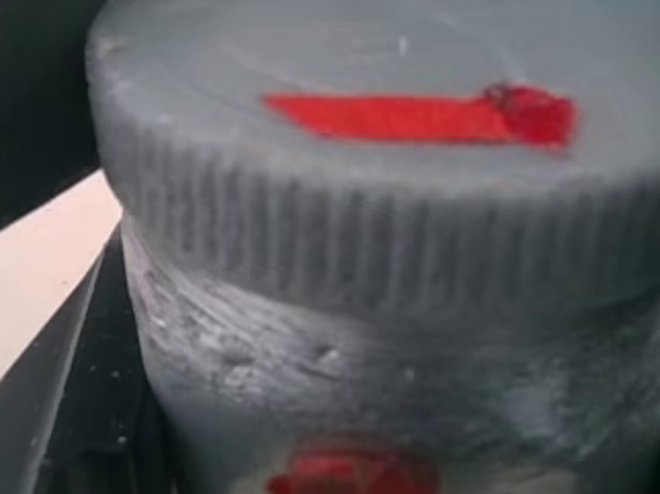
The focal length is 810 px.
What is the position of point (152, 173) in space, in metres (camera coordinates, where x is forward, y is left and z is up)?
(0.052, 0.012, 0.005)

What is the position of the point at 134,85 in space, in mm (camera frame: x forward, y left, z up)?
(52, 13, 11)

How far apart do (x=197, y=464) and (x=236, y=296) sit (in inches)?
0.70

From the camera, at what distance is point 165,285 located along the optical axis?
0.190 feet

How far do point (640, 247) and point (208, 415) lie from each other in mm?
32

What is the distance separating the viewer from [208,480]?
0.07 metres

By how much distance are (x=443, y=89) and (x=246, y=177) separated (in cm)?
1.5

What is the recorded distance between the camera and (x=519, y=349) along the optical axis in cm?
5.5

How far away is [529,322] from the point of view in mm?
54

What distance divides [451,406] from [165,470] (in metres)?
0.03

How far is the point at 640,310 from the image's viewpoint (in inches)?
2.22

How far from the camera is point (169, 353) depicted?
2.38 inches

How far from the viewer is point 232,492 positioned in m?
0.06

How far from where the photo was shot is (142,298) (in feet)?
0.20

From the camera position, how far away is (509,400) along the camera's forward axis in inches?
2.20

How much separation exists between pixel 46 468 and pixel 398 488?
0.083 ft

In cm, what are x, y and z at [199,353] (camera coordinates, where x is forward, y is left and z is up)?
(5.8, 0.9, -0.8)
